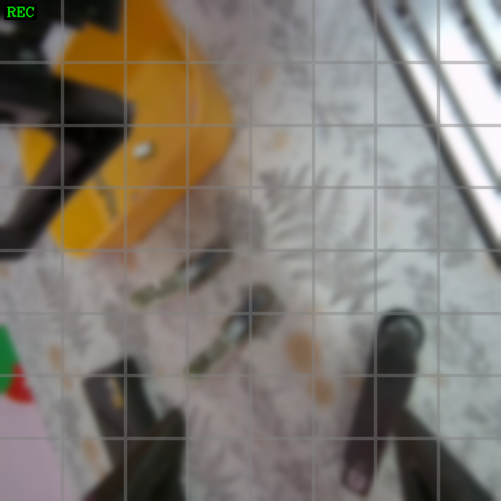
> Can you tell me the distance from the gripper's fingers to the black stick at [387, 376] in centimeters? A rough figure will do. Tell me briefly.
It's 12 cm.
